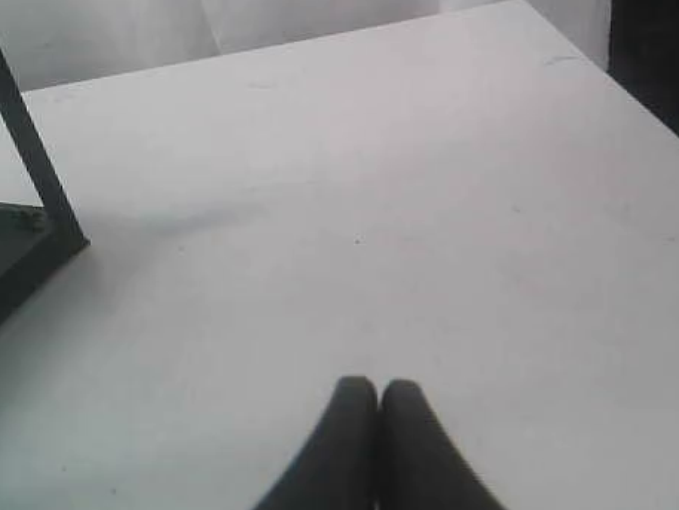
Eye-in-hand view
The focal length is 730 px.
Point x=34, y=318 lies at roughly 17.9 in from the camera.
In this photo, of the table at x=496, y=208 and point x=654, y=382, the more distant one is the table at x=496, y=208.
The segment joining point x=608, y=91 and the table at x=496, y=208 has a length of 7.0 in.
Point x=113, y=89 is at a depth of 28.9 in.
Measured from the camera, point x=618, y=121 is 20.6 in away.
